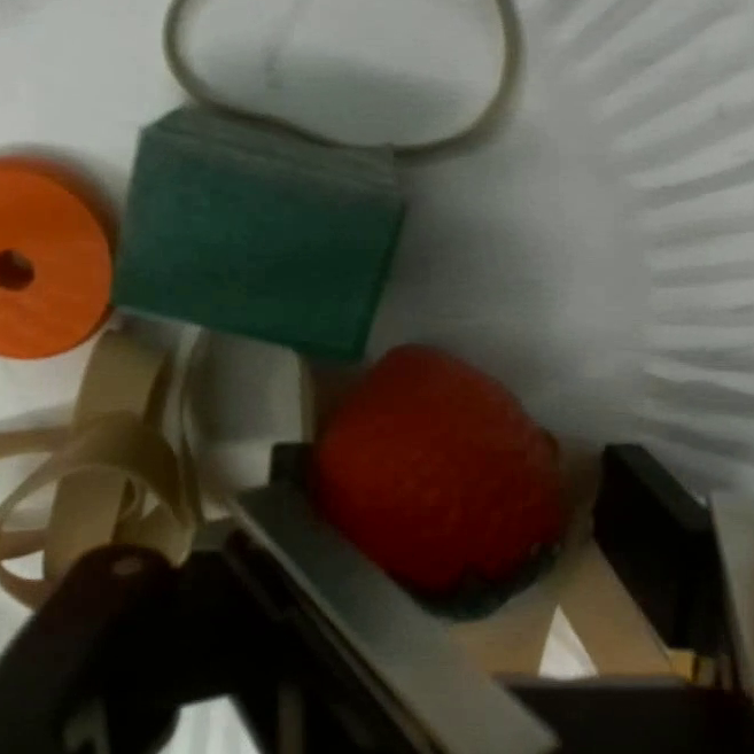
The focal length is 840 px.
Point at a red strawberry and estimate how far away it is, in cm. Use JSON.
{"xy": [428, 461], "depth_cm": 13.3}
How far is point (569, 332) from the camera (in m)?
0.166
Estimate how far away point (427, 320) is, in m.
0.166
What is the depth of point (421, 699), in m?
0.082
